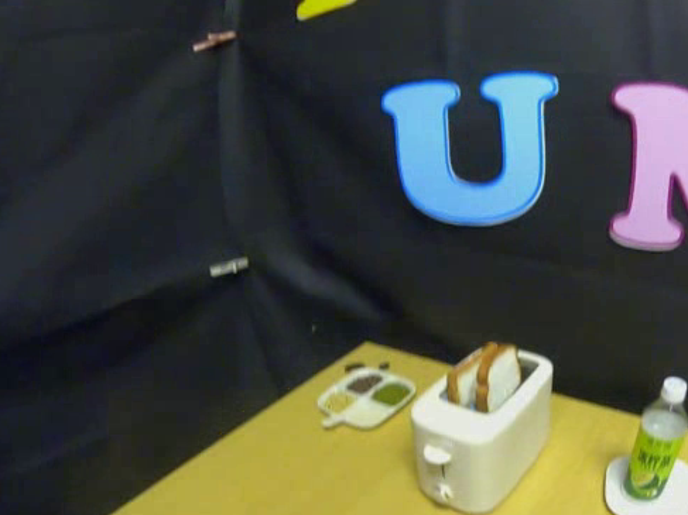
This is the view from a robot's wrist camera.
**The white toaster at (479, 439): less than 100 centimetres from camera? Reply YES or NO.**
YES

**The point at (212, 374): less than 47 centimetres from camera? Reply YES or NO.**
NO

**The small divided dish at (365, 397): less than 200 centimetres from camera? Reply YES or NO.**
YES

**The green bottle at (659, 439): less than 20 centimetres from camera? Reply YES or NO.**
NO

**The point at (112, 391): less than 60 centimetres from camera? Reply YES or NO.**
NO

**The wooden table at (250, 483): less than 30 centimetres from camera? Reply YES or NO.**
NO

